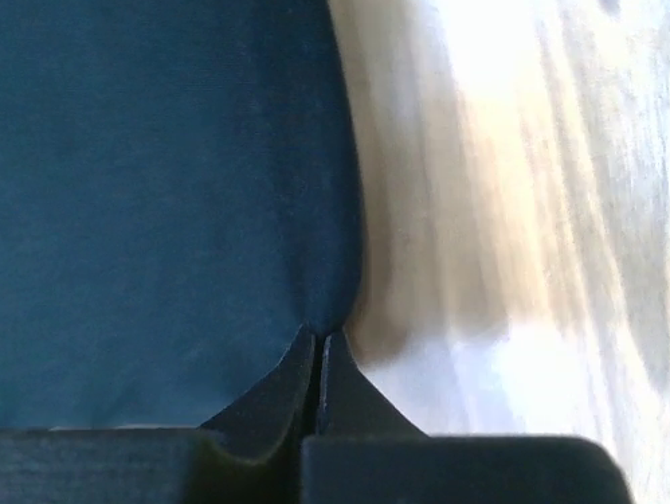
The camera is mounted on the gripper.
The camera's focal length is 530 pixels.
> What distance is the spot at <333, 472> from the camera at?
around 32 mm
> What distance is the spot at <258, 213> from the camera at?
around 157 mm
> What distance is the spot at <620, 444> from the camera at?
around 154 mm
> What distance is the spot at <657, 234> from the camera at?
around 133 mm
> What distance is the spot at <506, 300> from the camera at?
around 151 mm
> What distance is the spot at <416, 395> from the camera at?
around 171 mm
